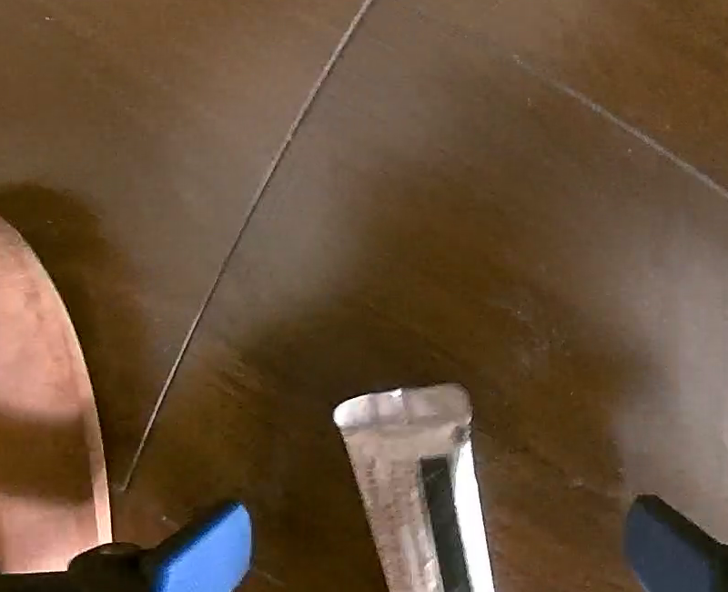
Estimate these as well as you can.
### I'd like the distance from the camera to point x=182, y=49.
160 millimetres

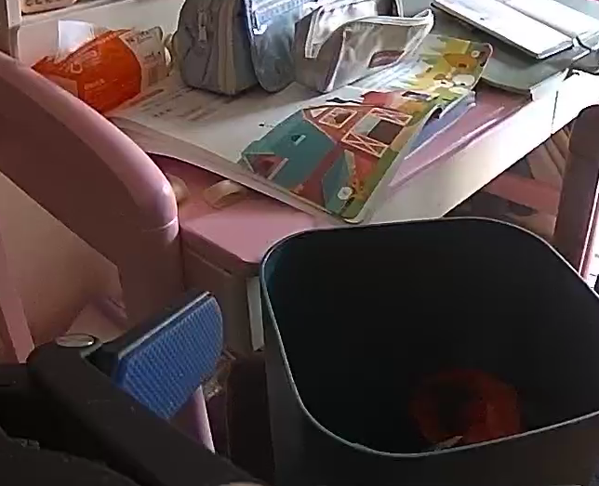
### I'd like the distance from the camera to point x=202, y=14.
633 millimetres

